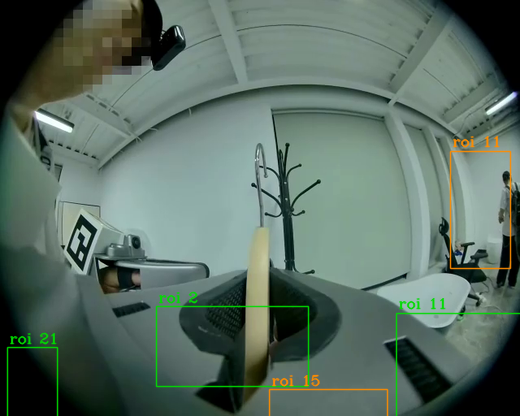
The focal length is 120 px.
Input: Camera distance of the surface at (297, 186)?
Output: 43.1 in.
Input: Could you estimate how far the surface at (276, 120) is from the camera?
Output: 46.5 in.
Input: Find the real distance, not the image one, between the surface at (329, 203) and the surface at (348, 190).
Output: 9.6 in.
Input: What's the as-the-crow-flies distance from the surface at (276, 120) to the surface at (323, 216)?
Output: 44.4 in.
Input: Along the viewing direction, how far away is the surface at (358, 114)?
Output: 41.4 in.
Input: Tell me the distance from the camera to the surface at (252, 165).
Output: 39.6 in.
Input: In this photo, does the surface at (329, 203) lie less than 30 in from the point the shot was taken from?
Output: No.
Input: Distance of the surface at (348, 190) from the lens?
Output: 40.6 in.
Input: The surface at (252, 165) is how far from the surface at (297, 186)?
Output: 17.5 in.
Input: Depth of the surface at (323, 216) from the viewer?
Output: 41.0 in.
